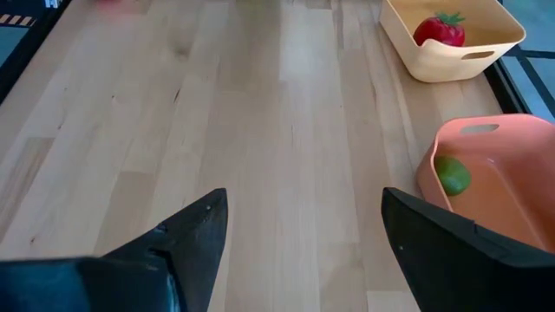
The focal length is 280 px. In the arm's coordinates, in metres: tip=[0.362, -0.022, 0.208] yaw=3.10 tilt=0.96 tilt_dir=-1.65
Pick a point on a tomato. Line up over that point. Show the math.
Tomato: at (440, 29)
Where the gripper would land: (276, 289)
Gap right in the picture ≈ 0.232 m
Gap up in the picture ≈ 0.336 m
Picture right, in the arm's axes = (cos(yaw), sin(yaw)) = (cos(3.10), sin(3.10)) = (-0.999, 0.042)
Picture up, in the arm's axes = (-sin(yaw), cos(yaw)) = (-0.042, -0.999)
Move = gap right · picture right + gap up · picture up = 0.232 · (-0.999, 0.042) + 0.336 · (-0.042, -0.999) = (-0.246, -0.326) m
Target = tip + move = (0.362, -0.022) + (-0.246, -0.326) = (0.116, -0.348) m
Length of the move = √((-0.246)² + (-0.326)²) = 0.408 m
Lined up to begin with (within 0.02 m)? 0.408 ≥ 0.02, so no
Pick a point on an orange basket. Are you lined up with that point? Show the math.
Orange basket: at (438, 61)
Where the gripper would land: (276, 289)
Gap right in the picture ≈ 0.221 m
Gap up in the picture ≈ 0.283 m
Picture right, in the arm's axes = (cos(yaw), sin(yaw)) = (cos(3.10), sin(3.10)) = (-0.999, 0.042)
Picture up, in the arm's axes = (-sin(yaw), cos(yaw)) = (-0.042, -0.999)
Move = gap right · picture right + gap up · picture up = 0.221 · (-0.999, 0.042) + 0.283 · (-0.042, -0.999) = (-0.233, -0.273) m
Target = tip + move = (0.362, -0.022) + (-0.233, -0.273) = (0.129, -0.295) m
Length of the move = √((-0.233)² + (-0.273)²) = 0.359 m
Lined up (within 0.02 m)? 0.359 ≥ 0.02, so no
